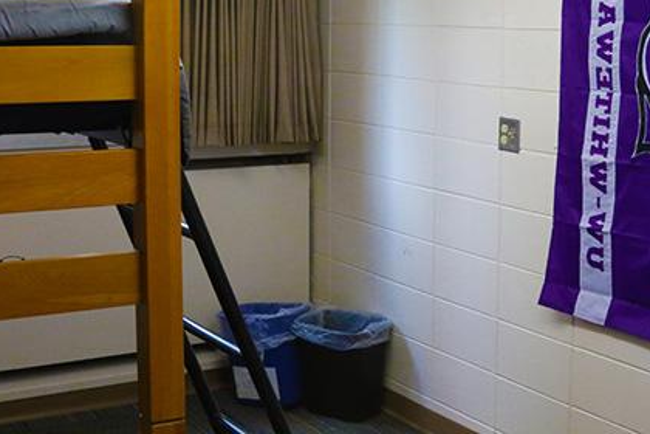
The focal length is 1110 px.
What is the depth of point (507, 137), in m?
3.811
